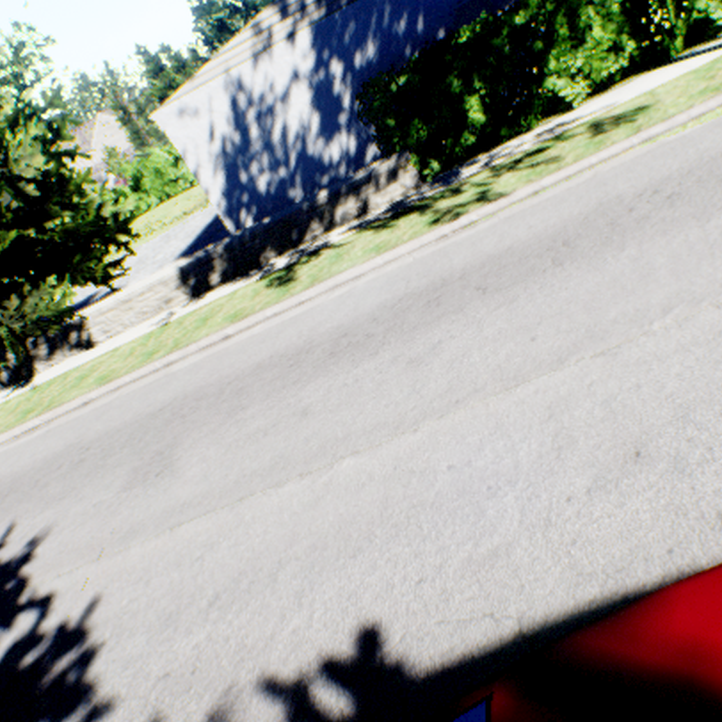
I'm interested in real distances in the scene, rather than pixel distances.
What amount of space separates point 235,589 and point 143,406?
4.97 metres

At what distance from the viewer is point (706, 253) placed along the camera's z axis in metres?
4.77

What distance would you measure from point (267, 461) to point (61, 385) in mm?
7612

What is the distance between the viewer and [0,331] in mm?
11731

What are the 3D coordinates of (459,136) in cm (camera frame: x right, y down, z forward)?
(207, -460, 1159)

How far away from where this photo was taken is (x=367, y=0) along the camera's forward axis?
12592 mm

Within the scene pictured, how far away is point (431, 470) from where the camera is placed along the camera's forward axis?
4258 millimetres

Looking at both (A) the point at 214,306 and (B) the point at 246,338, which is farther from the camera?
(A) the point at 214,306

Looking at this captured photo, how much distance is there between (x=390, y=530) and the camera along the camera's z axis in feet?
13.0

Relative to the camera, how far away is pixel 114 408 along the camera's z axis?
917 centimetres

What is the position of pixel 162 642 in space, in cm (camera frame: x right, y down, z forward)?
(-139, 202, 420)

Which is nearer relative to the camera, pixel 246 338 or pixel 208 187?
pixel 246 338

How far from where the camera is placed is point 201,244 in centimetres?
1838

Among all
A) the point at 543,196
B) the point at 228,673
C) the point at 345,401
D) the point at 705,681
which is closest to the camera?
the point at 705,681

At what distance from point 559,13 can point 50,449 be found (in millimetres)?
11098

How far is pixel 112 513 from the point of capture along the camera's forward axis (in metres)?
6.25

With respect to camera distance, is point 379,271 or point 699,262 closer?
point 699,262

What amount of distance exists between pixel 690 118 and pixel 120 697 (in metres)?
9.06

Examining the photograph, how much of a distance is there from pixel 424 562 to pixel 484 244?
4946 millimetres

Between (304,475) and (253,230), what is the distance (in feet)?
24.9

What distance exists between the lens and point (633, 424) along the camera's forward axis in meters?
3.61

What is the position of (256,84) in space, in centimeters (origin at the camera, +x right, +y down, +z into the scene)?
(-231, -634, 1351)

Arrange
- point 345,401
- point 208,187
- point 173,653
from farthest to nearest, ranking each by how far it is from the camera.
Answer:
point 208,187
point 345,401
point 173,653
